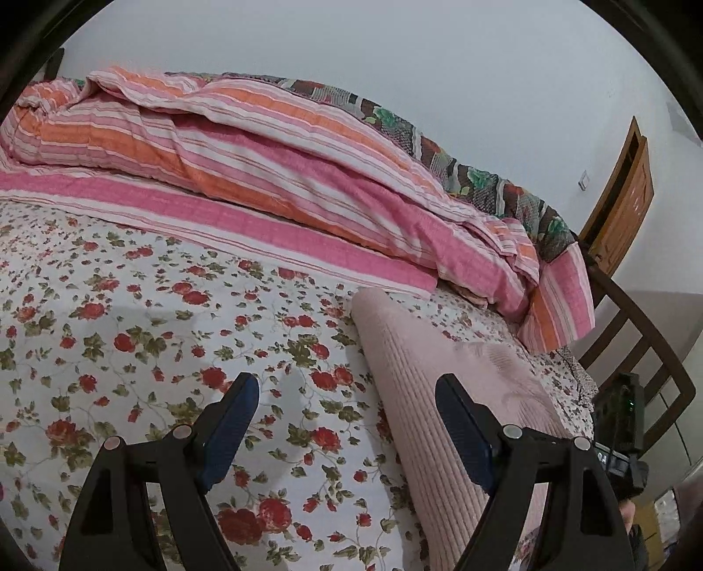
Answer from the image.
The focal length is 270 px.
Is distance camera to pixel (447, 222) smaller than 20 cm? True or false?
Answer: false
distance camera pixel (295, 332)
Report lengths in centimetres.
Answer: 26 cm
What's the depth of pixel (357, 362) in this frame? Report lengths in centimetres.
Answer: 27 cm
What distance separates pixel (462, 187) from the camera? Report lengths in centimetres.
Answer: 56 cm
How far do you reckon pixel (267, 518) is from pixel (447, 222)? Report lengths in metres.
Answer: 0.51 m
